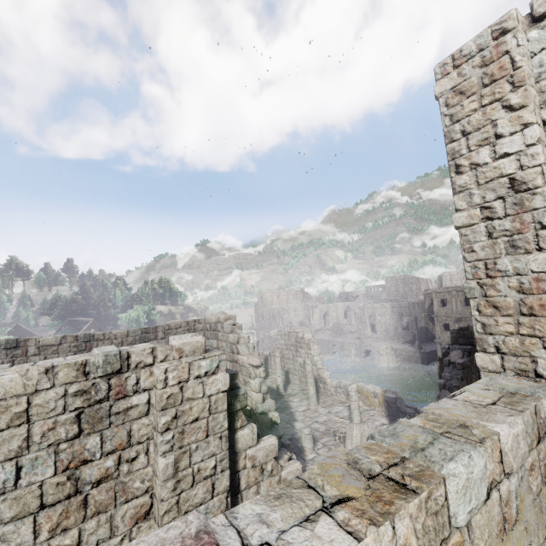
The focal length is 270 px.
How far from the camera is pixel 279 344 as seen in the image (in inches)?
1029

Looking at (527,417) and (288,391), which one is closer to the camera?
(527,417)

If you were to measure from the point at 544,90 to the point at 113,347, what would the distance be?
8400 mm

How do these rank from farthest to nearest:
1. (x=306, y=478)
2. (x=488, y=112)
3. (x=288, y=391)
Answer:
1. (x=288, y=391)
2. (x=488, y=112)
3. (x=306, y=478)

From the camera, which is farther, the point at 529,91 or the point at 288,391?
the point at 288,391

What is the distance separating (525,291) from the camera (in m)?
4.42

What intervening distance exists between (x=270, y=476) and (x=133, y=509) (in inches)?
109

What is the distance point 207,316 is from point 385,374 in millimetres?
30218

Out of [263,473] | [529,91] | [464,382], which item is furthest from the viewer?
[464,382]

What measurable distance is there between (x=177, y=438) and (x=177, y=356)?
1.38m

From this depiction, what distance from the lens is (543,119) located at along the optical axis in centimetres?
443

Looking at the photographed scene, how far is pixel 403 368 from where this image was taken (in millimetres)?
37156

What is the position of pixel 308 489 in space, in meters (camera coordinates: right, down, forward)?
(0.28, 1.73, 2.18)

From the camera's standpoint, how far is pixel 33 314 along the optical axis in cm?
7844

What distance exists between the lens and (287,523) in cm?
186

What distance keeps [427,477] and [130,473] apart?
15.1 ft

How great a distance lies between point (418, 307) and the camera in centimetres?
4447

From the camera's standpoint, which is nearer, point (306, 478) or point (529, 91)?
point (306, 478)

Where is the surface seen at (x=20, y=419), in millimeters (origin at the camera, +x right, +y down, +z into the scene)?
(-3578, 2069, 3861)

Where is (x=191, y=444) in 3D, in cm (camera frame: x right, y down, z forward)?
(-145, 305, 486)

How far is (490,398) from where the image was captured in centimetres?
347

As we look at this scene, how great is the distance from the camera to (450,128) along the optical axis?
208 inches

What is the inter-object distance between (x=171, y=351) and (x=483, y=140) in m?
6.81
